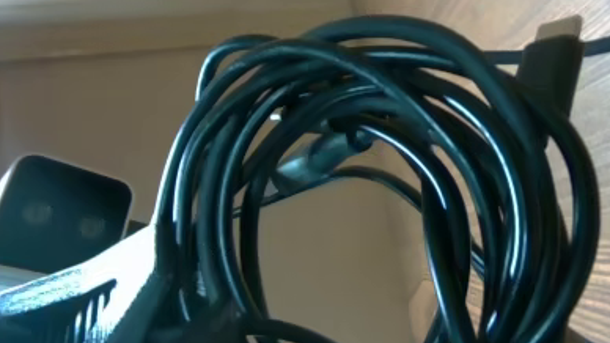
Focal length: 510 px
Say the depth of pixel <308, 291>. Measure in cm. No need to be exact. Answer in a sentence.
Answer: As far as I can tell, pixel <308, 291> is 86 cm from the camera.
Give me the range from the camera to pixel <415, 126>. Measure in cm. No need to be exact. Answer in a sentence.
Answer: The distance between the camera and pixel <415, 126> comes out to 9 cm.
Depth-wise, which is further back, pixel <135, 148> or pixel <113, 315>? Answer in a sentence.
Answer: Of the pair pixel <135, 148> and pixel <113, 315>, the one farther out is pixel <135, 148>.
